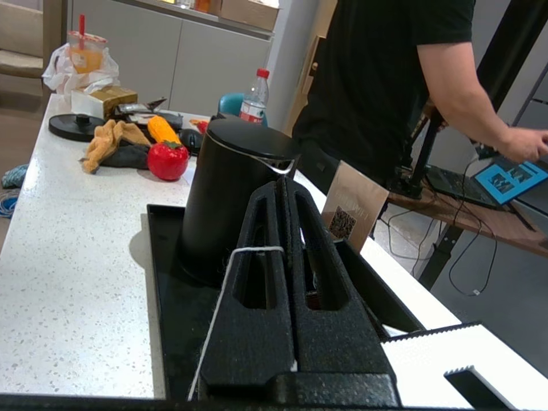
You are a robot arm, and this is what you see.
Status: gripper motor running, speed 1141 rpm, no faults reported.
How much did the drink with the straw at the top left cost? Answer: I can't tell from the photo what the drink cost.
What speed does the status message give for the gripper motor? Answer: The status message gives the gripper motor speed as 1141 rpm.
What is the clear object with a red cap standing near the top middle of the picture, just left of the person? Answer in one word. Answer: Bottle
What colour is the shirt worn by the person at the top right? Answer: Black
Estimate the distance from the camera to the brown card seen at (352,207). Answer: 20.1in.
